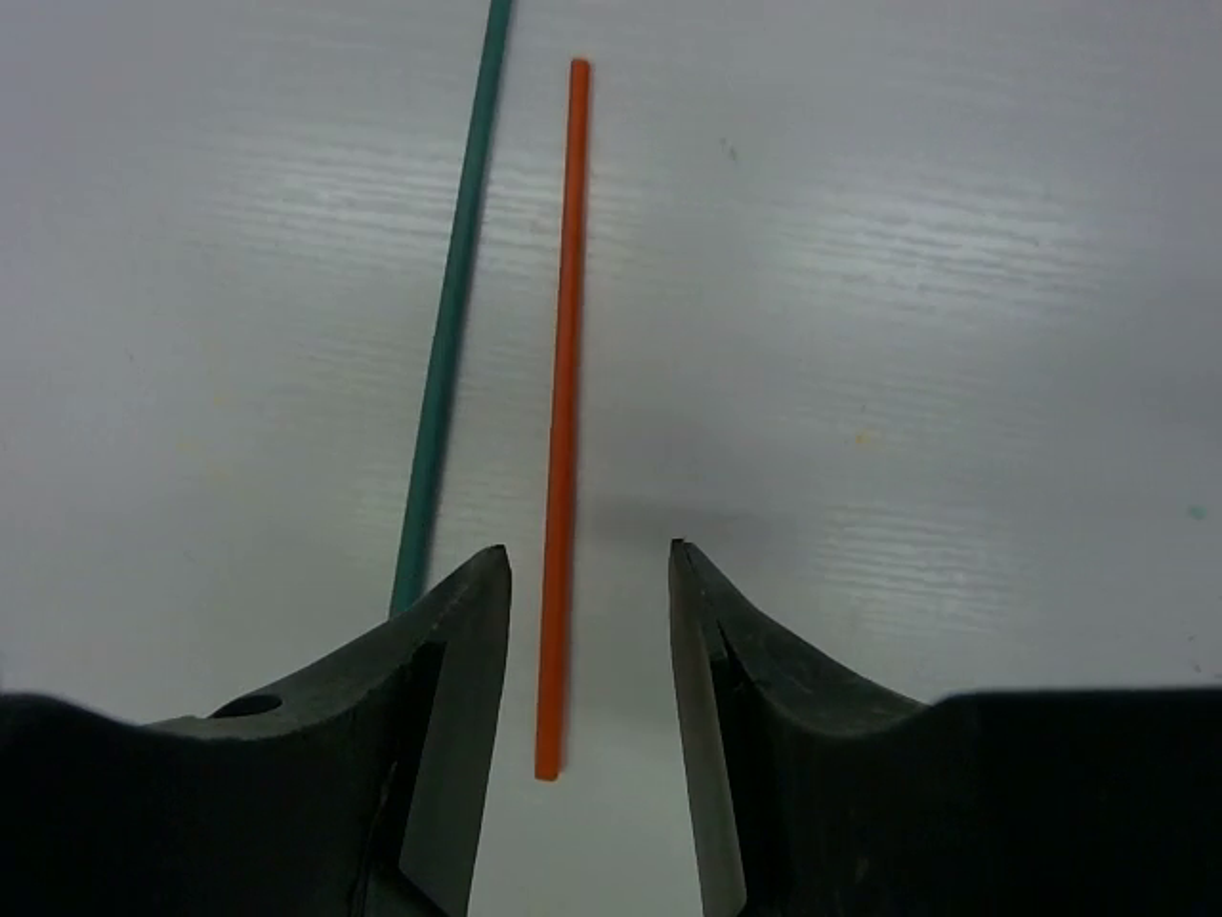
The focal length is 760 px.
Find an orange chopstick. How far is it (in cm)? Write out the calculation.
Location: (562, 463)
Opposite edges: (548, 780), (580, 60)
Size in the image = sqrt((580 - 548)^2 + (780 - 60)^2) = 721 px
Physical size ≈ 18.9 cm
Distance from the camera = focal length * physical size / size in the image = 760 * 18.9 / 721 = 19.9 cm
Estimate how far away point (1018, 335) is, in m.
0.177
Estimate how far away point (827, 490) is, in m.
0.190
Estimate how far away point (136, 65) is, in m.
0.186
